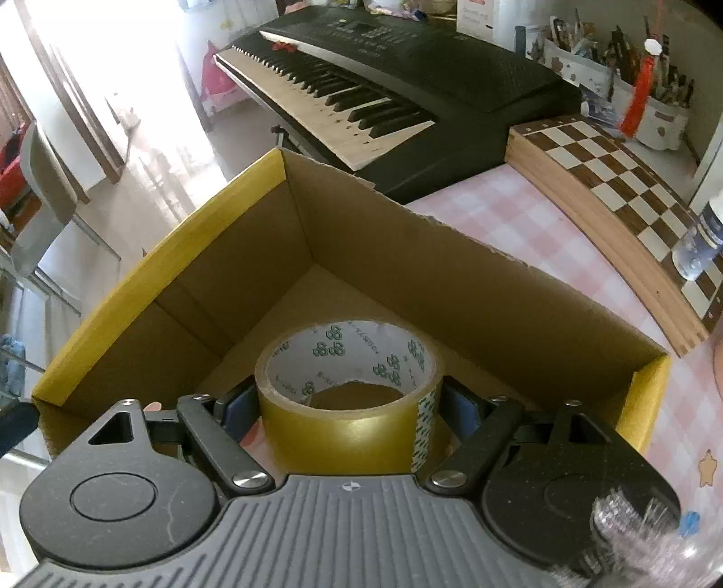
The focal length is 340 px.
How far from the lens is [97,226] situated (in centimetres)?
172.9

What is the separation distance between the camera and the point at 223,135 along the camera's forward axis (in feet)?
6.454

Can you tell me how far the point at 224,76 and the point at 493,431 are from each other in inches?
95.17

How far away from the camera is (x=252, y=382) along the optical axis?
0.122 metres

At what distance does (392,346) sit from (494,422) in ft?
0.254

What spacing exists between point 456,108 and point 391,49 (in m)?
0.244

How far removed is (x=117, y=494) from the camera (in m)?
0.043

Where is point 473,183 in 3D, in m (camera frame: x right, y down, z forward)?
(0.131, -0.124, 0.326)

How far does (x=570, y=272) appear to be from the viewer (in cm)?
25.5

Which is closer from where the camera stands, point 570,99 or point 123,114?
point 570,99

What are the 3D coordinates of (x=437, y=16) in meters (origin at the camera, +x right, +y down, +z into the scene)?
(0.203, -0.661, 0.556)

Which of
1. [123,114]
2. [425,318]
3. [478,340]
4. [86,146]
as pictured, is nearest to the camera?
[478,340]

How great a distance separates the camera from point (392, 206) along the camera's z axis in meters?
0.162

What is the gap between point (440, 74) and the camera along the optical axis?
388 mm

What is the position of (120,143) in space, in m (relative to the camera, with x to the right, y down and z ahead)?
(-1.954, -1.340, 2.159)

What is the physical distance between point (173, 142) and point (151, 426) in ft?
8.781

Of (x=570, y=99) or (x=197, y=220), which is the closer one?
(x=197, y=220)

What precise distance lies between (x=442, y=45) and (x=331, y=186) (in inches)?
18.57

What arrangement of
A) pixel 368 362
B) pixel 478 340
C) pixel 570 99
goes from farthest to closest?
pixel 570 99
pixel 478 340
pixel 368 362

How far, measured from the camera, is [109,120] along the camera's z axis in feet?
6.540

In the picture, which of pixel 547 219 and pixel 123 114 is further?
pixel 123 114

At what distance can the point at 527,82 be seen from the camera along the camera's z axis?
340 millimetres

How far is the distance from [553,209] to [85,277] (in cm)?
207.5
